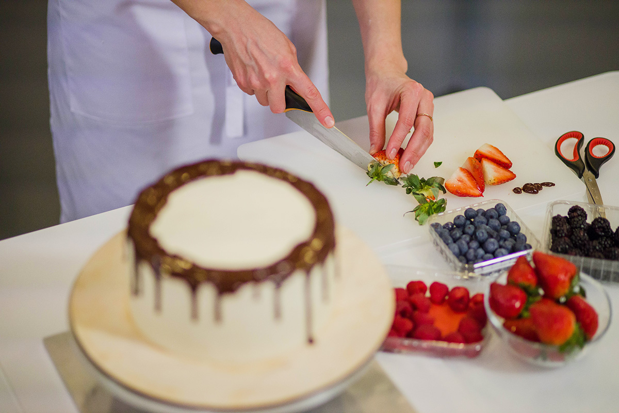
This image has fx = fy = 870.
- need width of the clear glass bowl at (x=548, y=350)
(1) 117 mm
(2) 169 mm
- 1
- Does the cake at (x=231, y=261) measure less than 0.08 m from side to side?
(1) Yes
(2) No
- 2
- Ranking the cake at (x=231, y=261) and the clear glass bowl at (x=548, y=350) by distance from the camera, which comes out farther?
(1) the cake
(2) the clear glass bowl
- 2
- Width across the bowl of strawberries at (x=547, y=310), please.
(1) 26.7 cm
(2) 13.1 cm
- 2
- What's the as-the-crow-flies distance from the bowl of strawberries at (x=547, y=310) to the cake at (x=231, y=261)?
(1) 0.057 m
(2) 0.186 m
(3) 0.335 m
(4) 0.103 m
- 3
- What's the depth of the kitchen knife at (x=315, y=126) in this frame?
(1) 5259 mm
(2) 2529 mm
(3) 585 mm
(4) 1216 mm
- 4
